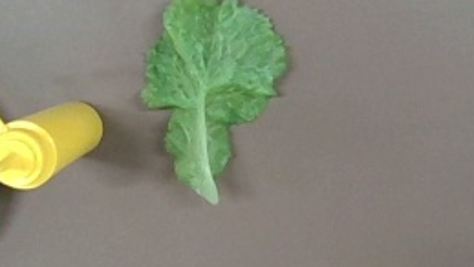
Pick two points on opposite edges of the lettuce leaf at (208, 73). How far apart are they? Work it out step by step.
True size ≈ 13.8 cm
Endpoints: (167, 148), (246, 6)
Apparent size = sqrt((246 - 167)^2 + (148 - 6)^2) = 162 px
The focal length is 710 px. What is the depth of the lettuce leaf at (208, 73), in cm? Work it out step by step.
Distance = focal length * true size / apparent size = 710 * 13.8 / 162 = 60.5 cm
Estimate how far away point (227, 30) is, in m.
0.592
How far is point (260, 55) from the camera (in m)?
0.597
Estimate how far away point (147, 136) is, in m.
0.619
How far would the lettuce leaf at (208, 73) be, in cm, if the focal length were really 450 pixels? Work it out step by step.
Distance = focal length * true size / apparent size = 450 * 13.8 / 162 = 38.3 cm
